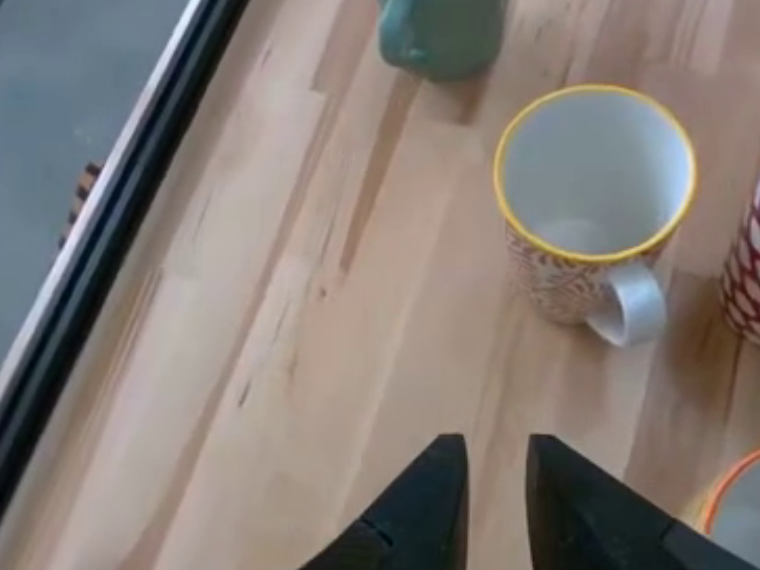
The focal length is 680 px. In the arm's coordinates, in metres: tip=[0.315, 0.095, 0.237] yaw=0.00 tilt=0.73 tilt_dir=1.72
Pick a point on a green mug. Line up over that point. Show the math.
Green mug: pixel (441, 19)
Going straight down, the gripper lands at: (530, 566)
Gap right in the picture ≈ -0.034 m
Gap up in the picture ≈ 0.286 m
Picture right, in the arm's axes = (cos(yaw), sin(yaw)) = (cos(0.00), sin(0.00)) = (1.000, 0.000)
Picture up, in the arm's axes = (-sin(yaw), cos(yaw)) = (0.000, 1.000)
Move = gap right * picture right + gap up * picture up = -0.034 * (1.000, 0.000) + 0.286 * (0.000, 1.000) = (-0.034, 0.286) m
Target = tip + move = (0.315, 0.095) + (-0.034, 0.286) = (0.281, 0.381) m
Distance to move = sqrt((-0.034)^2 + 0.286^2) = 0.288 m
Lined up before the move (within 0.02 m)? 0.288 >= 0.02, so no
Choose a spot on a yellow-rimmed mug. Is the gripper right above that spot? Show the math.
Yellow-rimmed mug: pixel (594, 157)
Going straight down, the gripper lands at: (530, 566)
Gap right in the picture ≈ 0.041 m
Gap up in the picture ≈ 0.186 m
Picture right, in the arm's axes = (cos(yaw), sin(yaw)) = (cos(0.00), sin(0.00)) = (1.000, 0.000)
Picture up, in the arm's axes = (-sin(yaw), cos(yaw)) = (0.000, 1.000)
Move = gap right * picture right + gap up * picture up = 0.041 * (1.000, 0.000) + 0.186 * (0.000, 1.000) = (0.041, 0.186) m
Target = tip + move = (0.315, 0.095) + (0.041, 0.186) = (0.356, 0.281) m
Distance to move = sqrt(0.041^2 + 0.186^2) = 0.190 m
Lined up (within 0.02 m)? 0.190 >= 0.02, so no
